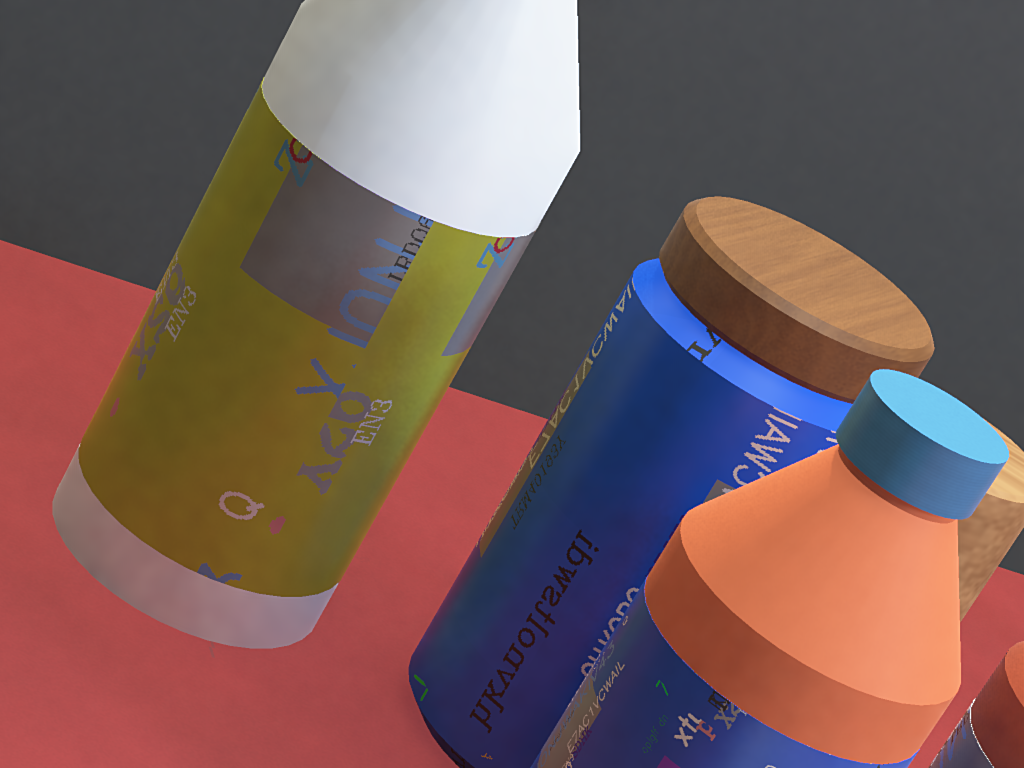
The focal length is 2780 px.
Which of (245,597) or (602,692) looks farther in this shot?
(245,597)

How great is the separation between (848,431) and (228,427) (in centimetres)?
14.7

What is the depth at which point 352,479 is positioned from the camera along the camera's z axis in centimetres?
61.1

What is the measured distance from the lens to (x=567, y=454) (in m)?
0.602

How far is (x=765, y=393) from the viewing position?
57.7 cm

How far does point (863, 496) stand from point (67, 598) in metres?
0.188

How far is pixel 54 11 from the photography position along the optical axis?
1.024 meters

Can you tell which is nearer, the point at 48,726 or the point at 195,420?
the point at 48,726

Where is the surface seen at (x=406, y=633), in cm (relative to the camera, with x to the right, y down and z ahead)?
(-2.5, 6.0, 66.8)

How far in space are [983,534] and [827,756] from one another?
0.819 ft

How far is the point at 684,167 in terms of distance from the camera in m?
1.131

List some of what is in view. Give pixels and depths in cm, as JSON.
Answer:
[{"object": "bottle", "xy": [800, 606], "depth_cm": 51.1}]

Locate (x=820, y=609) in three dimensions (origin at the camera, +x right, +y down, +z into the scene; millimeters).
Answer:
(57, 41, 511)

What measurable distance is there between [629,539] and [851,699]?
0.304 ft

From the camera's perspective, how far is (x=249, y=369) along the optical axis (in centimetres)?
59.4

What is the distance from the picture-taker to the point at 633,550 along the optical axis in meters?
0.593

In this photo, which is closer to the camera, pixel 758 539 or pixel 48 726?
pixel 758 539

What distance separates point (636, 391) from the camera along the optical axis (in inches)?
23.17
